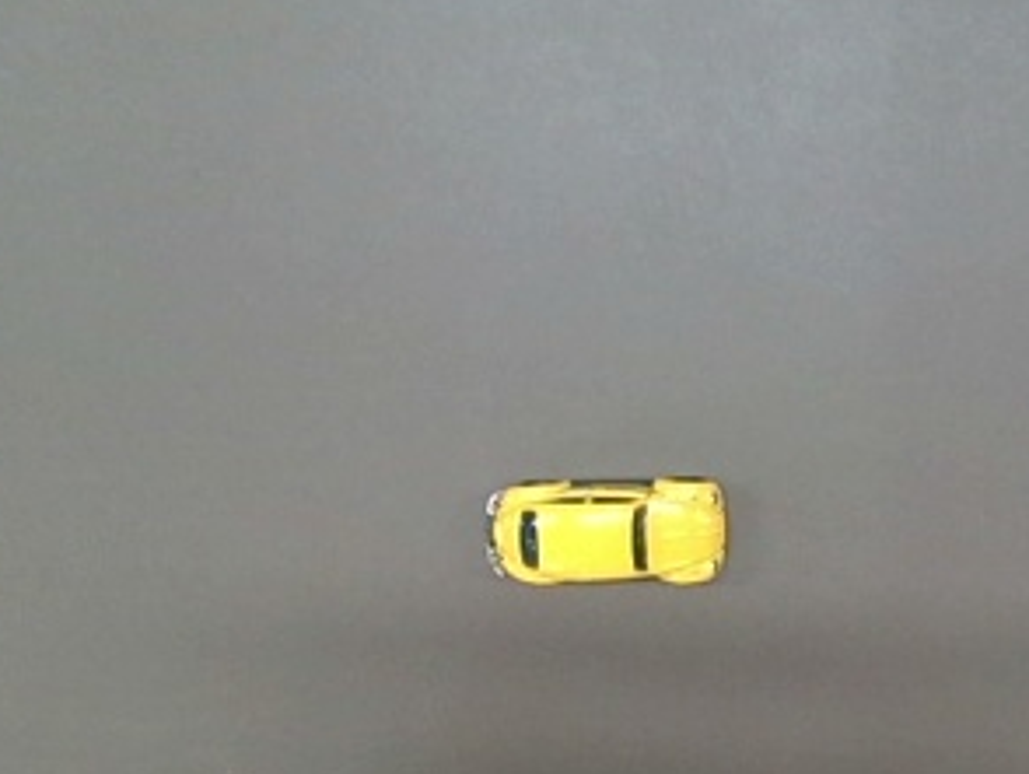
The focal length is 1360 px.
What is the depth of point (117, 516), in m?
0.645
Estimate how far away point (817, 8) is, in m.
0.604
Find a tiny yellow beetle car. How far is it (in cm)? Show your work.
Pixel: (603, 537)
Endpoints: (488, 535), (725, 529)
Apparent size = sqrt((725 - 488)^2 + (535 - 529)^2) = 237 px
True size: about 10.8 cm
Depth = focal length * true size / apparent size = 1360 * 10.8 / 237 = 62.0 cm
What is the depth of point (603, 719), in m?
0.647
